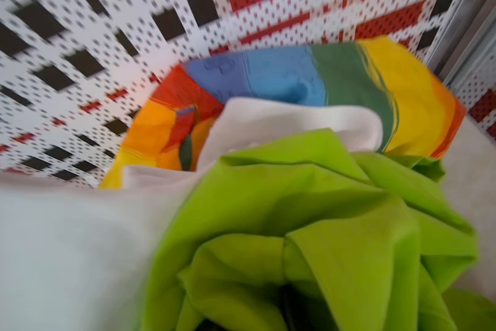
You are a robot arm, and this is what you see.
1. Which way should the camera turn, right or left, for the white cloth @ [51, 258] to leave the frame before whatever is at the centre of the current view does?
right
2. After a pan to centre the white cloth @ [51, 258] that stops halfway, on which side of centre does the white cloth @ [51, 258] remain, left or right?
left
